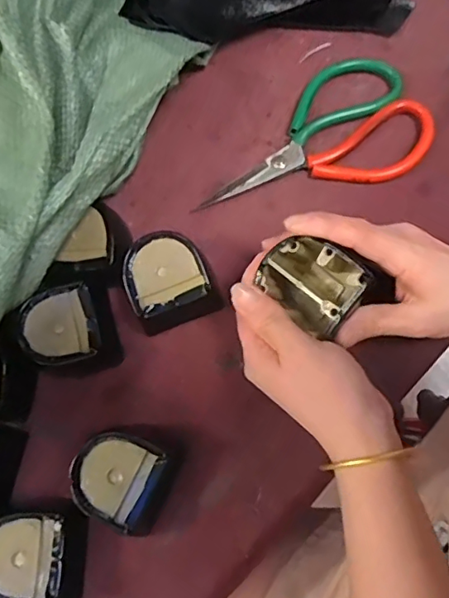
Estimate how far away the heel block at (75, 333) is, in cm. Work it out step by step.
Edges: (15, 329), (117, 329)
True span ≈ 7.4 cm
Span in pixels = 117 - 15 = 102 px
Focal length ≈ 540 px
Distance from the camera = focal length × true span / span in pixels = 540 × 7.4 / 102 = 39.2 cm
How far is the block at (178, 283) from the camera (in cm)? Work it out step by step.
Edges: (148, 234), (184, 323)
True span ≈ 7.1 cm
Span in pixels = √((184 - 148)² + (323 - 234)²) = 96 px
Distance from the camera = focal length × true span / span in pixels = 540 × 7.1 / 96 = 39.9 cm
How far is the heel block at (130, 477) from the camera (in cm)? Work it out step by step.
Edges: (73, 459), (162, 504)
True span ≈ 6.7 cm
Span in pixels = √((162 - 73)² + (504 - 459)²) = 100 px
Distance from the camera = focal length × true span / span in pixels = 540 × 6.7 / 100 = 36.2 cm
